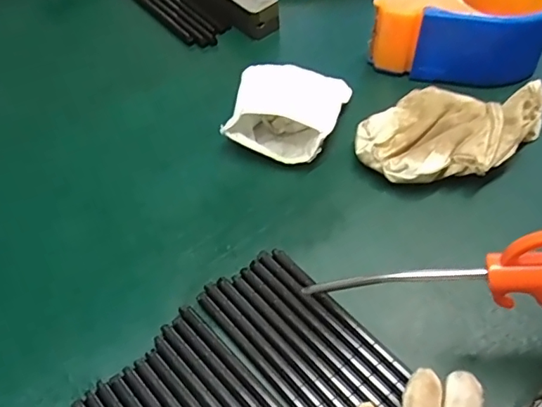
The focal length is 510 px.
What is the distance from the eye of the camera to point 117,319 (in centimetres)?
32.0

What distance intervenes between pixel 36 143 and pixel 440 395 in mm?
366

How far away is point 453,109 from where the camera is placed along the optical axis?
379mm

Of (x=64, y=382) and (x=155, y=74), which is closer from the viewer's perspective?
(x=64, y=382)

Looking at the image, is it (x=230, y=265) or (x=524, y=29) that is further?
(x=524, y=29)

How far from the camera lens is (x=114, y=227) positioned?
36.4cm

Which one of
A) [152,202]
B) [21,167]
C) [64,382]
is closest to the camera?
[64,382]

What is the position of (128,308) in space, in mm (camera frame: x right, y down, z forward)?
(-91, 67, 324)

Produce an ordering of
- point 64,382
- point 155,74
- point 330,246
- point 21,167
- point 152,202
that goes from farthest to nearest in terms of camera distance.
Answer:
point 155,74
point 21,167
point 152,202
point 330,246
point 64,382

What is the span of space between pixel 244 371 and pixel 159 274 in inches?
3.53

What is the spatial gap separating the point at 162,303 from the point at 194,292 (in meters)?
0.02

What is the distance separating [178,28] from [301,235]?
0.26 m

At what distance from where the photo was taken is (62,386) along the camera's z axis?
0.979ft

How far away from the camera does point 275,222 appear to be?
353 mm

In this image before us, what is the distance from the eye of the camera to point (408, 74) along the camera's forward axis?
1.418 ft

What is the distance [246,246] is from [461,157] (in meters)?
0.16

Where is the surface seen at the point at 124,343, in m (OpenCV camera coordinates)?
(-0.089, 0.086, 0.309)

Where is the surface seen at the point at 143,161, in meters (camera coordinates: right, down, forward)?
(-0.101, -0.033, 0.399)

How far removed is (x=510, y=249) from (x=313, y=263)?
12.4cm

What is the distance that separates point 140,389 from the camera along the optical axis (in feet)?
0.95

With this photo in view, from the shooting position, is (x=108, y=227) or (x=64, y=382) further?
(x=108, y=227)

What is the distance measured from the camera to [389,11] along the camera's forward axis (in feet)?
1.30

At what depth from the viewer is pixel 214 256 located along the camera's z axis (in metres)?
0.34
